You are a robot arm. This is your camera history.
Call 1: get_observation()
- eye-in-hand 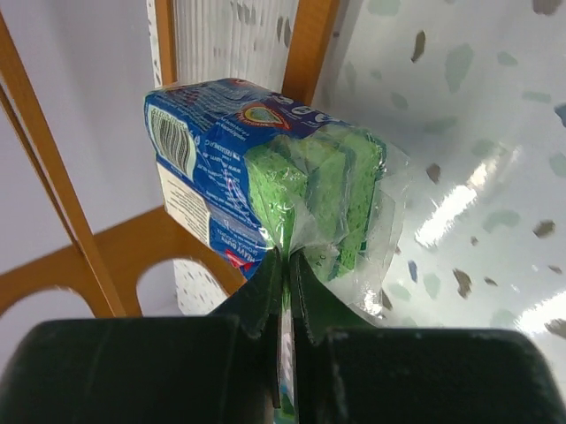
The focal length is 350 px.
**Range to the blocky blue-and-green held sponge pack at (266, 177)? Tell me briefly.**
About 4.8 in from the camera.

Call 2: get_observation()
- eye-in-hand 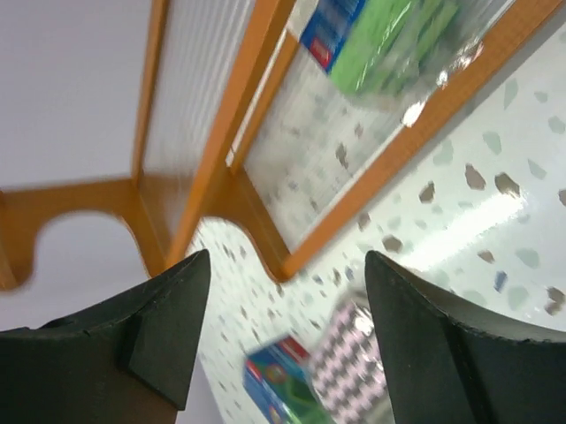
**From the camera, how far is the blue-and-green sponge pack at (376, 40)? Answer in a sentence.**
That's 8.1 in.

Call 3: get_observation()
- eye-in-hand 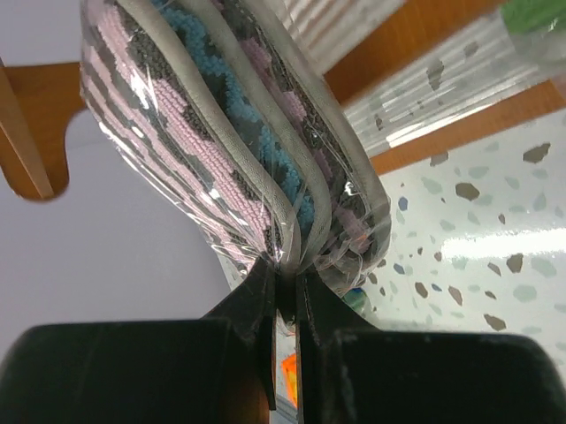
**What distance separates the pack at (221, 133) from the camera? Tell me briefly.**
Maybe 4.4 in.

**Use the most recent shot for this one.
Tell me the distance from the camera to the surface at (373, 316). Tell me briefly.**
18.2 in, roughly.

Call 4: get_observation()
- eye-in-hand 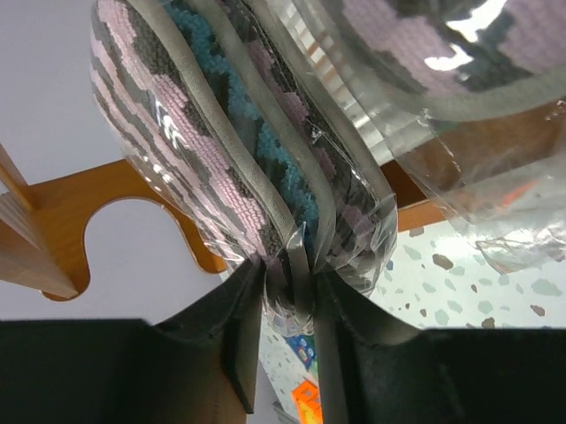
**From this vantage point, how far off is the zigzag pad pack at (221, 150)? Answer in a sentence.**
It's about 4.4 in away.

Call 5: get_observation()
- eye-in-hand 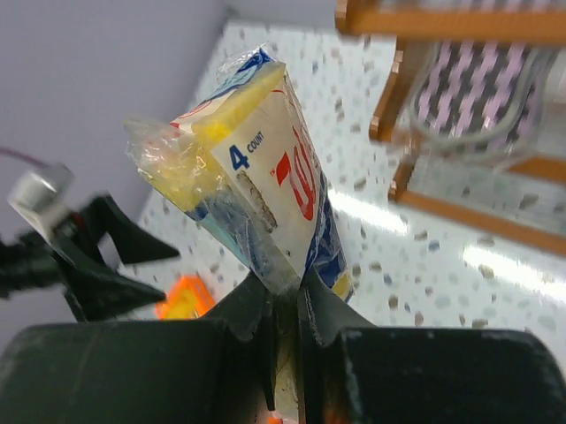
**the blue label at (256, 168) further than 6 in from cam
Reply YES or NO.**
NO.

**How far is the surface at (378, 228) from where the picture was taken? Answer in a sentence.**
It's roughly 21.0 in from the lens.

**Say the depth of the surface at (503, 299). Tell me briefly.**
17.1 in, roughly.

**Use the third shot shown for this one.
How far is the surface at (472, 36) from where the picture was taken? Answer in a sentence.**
The surface at (472, 36) sits about 10.0 in away.

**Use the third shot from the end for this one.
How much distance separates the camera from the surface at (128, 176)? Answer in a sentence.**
Its depth is about 34.0 in.

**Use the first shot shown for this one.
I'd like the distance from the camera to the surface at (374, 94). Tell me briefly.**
7.8 in.

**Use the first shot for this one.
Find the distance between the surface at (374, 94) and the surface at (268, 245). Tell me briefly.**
About 4.6 in, straight-line.

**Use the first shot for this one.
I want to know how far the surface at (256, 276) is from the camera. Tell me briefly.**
About 4.4 in from the camera.

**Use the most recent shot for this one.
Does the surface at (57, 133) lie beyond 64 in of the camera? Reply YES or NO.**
NO.

